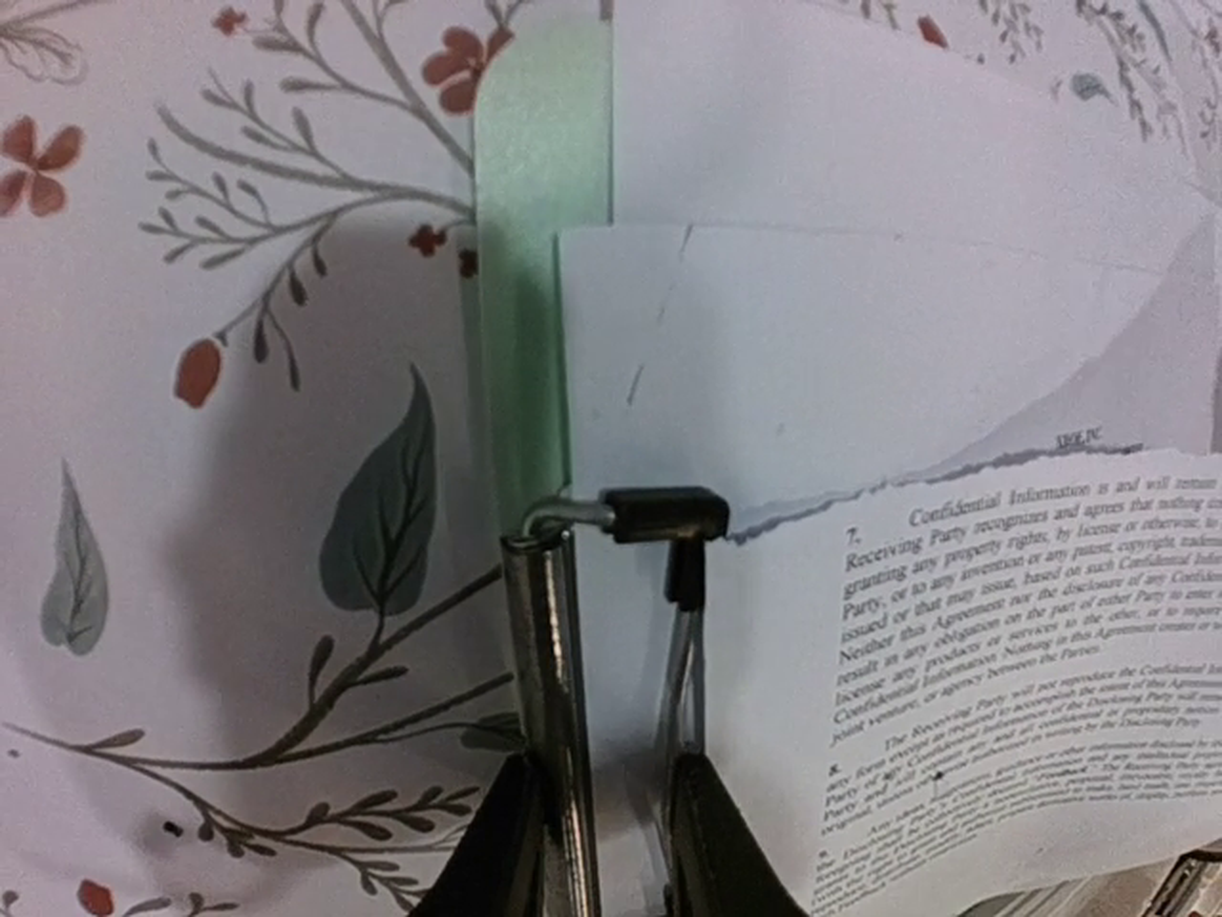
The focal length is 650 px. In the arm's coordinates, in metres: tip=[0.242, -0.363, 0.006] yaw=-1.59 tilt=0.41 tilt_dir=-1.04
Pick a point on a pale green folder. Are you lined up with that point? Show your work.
Pale green folder: pixel (545, 94)
Spot straight below the gripper: (603, 776)
Error right in the image ≈ -0.007 m
Error up in the image ≈ 0.099 m
Image right, in the arm's axes = (cos(yaw), sin(yaw)) = (cos(-1.59), sin(-1.59)) = (-0.019, -1.000)
Image up, in the arm's axes = (-sin(yaw), cos(yaw)) = (1.000, -0.019)
Move = error right × image right + error up × image up = -0.007 × (-0.019, -1.000) + 0.099 × (1.000, -0.019) = (0.099, 0.005) m
Goal = tip + move = (0.242, -0.363) + (0.099, 0.005) = (0.341, -0.358) m
Length of the move = √(0.099² + 0.005²) = 0.099 m
Lined up (within 0.02 m)? 0.099 ≥ 0.02, so no
